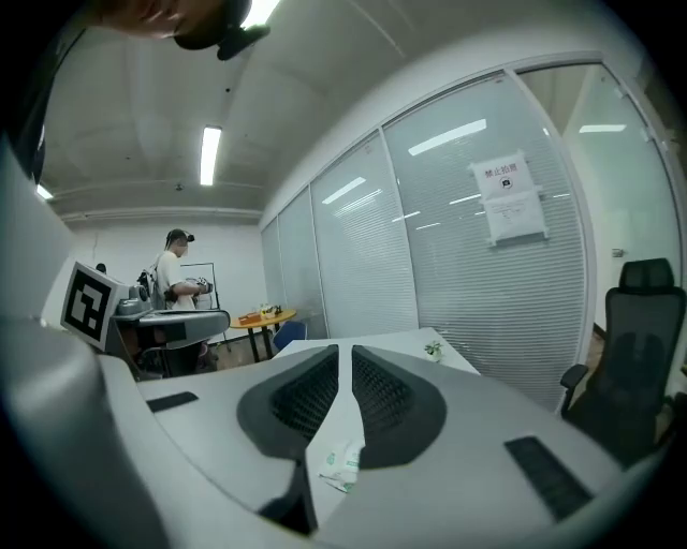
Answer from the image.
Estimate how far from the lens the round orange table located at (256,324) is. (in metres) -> It's about 1.91 m away.
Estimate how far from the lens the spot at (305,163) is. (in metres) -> It's about 2.16 m away.
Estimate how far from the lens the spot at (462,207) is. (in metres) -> It's about 0.86 m away.
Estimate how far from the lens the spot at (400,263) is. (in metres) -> It's about 1.22 m away.
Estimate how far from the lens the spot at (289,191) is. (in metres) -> It's about 2.58 m away.
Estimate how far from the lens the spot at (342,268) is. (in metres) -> It's about 1.72 m away.
